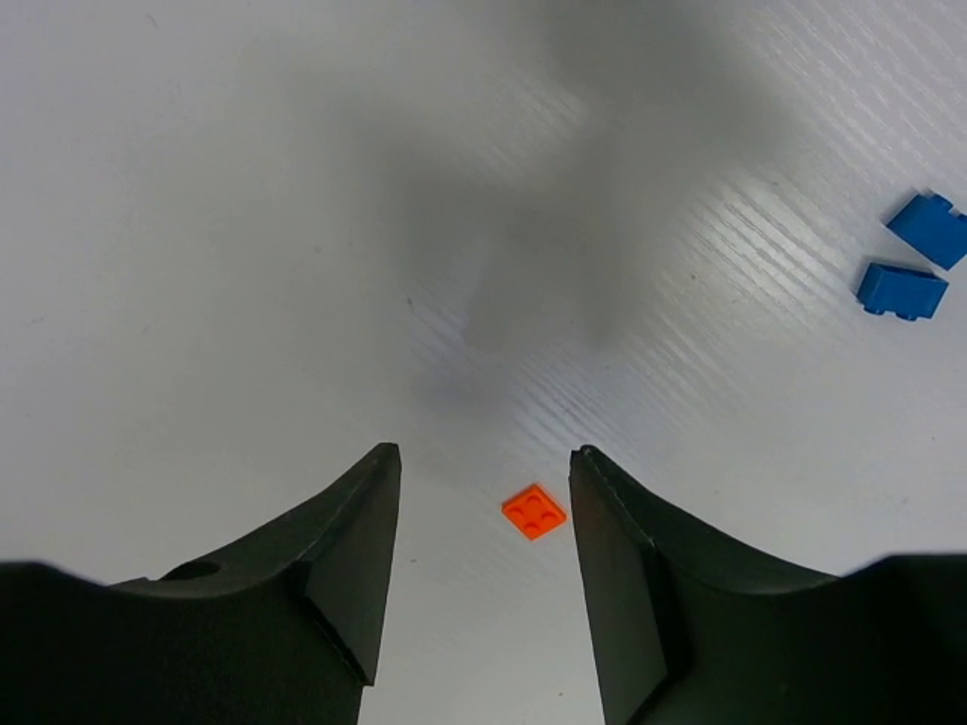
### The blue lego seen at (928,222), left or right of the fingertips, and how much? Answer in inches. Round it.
right: 4 in

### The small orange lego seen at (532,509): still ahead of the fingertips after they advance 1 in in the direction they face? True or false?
false

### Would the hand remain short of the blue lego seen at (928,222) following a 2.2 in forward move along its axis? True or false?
false

